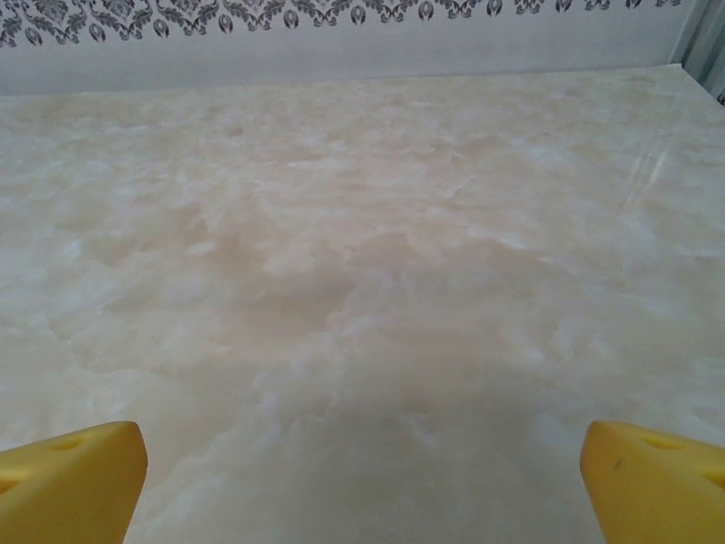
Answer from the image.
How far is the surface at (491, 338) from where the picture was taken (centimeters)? 20.5 cm
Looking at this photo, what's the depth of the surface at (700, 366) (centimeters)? 18.9 cm
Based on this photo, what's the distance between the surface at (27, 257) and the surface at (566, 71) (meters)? 0.433 m
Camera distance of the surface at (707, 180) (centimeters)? 27.4 cm
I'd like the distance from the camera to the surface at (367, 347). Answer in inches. 8.1 in
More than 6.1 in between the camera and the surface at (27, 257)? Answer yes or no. Yes
